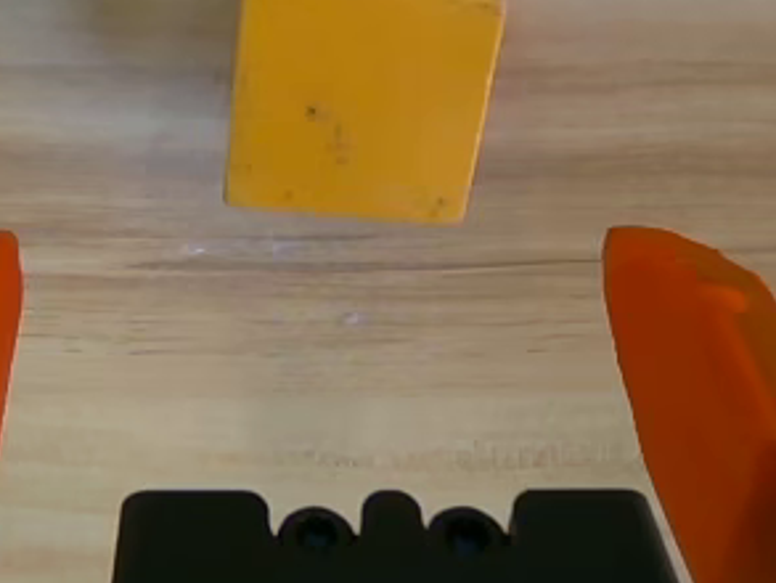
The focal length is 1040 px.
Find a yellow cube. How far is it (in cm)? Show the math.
Position in the image: (369, 38)
Endpoints: (238, 63), (488, 88)
Span in pixels = sqrt((488 - 238)^2 + (88 - 63)^2) = 251 px
Physical span ≈ 4.0 cm
Depth = focal length * physical span / span in pixels = 1040 * 4.0 / 251 = 16.6 cm
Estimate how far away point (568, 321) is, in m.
0.229
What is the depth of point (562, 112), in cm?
20.7
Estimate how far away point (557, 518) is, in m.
0.081
